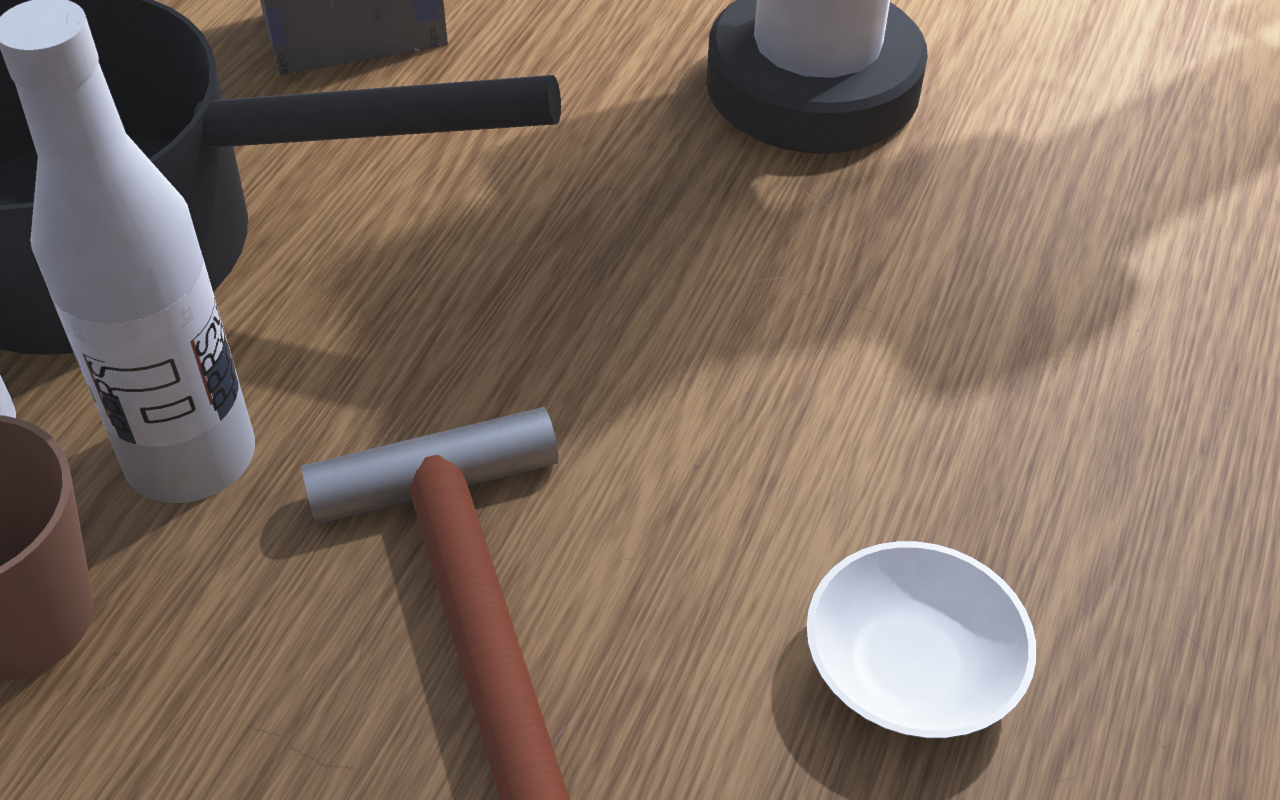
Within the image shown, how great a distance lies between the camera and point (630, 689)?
599 mm

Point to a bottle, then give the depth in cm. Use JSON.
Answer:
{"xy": [124, 269], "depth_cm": 55.4}

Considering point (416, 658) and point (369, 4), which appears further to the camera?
point (369, 4)

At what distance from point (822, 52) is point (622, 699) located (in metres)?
0.383

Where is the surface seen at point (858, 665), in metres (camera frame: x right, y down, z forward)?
(0.089, 0.108, 0.603)

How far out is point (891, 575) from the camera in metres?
0.622

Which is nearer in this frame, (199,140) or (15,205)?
(15,205)

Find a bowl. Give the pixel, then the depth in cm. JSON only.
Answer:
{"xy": [921, 639], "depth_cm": 61.1}

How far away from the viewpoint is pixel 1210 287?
0.755 metres

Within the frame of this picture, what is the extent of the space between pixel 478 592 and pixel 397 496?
71 mm

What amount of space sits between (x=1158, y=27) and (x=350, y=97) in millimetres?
512

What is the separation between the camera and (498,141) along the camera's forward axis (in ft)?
2.707

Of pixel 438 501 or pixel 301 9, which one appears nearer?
pixel 438 501

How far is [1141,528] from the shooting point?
655 millimetres

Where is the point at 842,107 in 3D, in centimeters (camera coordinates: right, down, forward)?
(10.9, -15.8, 79.6)

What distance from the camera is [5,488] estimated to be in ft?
1.987

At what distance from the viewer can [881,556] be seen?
619 mm

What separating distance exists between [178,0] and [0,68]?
6.56 inches

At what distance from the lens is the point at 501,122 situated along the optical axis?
0.666m
